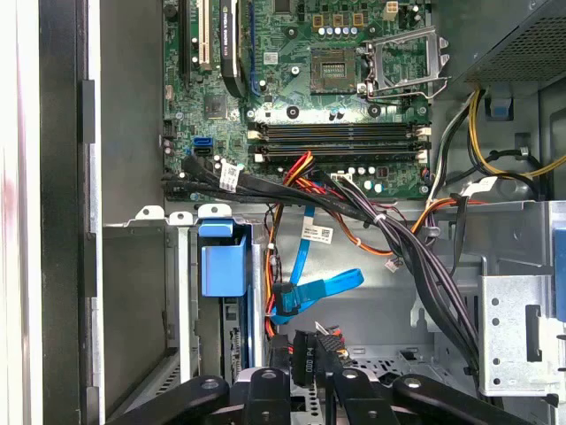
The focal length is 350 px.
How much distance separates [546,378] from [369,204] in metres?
0.14

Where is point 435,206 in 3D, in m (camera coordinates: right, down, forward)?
(0.131, -0.008, 0.297)

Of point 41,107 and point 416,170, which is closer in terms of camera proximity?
point 41,107

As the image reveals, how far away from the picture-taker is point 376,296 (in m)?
0.34

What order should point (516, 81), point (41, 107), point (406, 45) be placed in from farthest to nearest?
point (406, 45), point (516, 81), point (41, 107)

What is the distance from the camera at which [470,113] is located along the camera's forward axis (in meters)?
0.30

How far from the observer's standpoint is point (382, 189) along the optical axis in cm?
31.6

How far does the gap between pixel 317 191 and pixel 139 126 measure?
0.15m

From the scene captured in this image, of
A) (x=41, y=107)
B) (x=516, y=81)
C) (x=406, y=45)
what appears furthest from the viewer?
(x=406, y=45)

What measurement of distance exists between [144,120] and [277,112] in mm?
116

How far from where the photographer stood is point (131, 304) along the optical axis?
25.7 cm

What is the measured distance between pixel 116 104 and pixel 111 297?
0.12 meters

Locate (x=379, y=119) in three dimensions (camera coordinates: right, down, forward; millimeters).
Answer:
(91, -89, 322)

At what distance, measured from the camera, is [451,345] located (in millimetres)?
292

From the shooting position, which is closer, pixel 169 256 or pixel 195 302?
pixel 195 302

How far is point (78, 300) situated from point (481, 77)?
322 mm

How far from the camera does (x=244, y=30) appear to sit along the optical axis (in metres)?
0.27

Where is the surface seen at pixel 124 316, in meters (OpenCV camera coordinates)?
(-0.110, 0.070, 0.244)

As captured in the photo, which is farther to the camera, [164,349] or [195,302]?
[164,349]

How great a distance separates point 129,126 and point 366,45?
0.720 feet

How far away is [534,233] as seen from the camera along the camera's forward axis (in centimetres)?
18.6

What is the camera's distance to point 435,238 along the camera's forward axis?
0.952 ft

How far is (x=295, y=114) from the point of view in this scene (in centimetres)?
32.3
